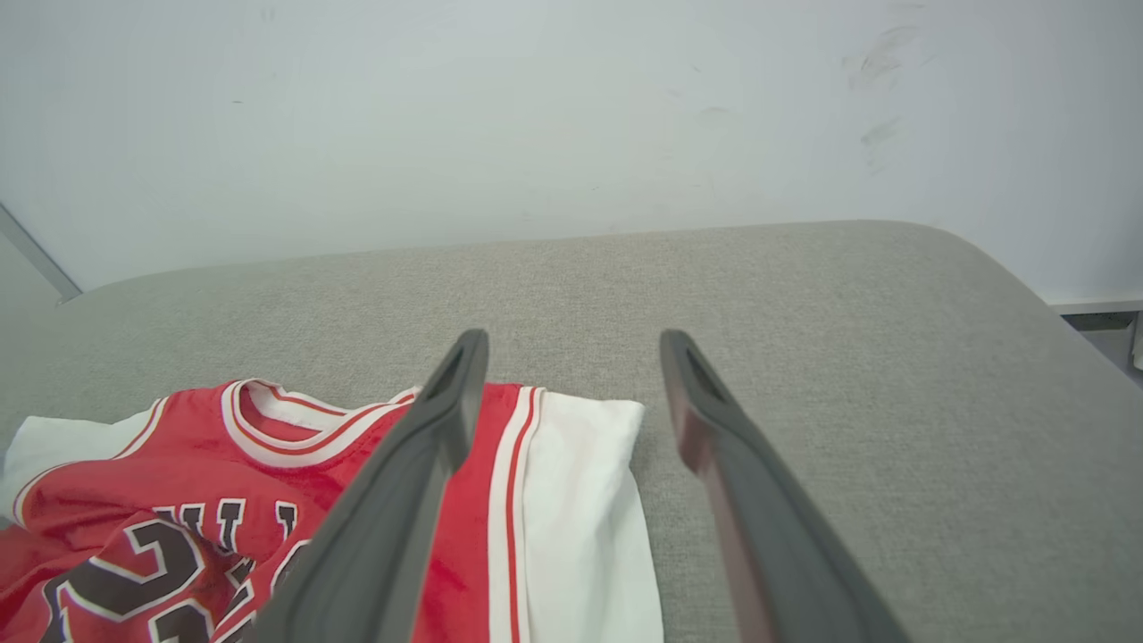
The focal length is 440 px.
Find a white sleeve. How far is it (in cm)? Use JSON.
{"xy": [593, 590], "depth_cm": 18.6}
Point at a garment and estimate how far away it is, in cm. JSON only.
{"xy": [168, 503], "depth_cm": 21.1}
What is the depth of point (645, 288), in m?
0.367
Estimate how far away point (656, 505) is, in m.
0.222
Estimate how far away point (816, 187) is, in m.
0.599
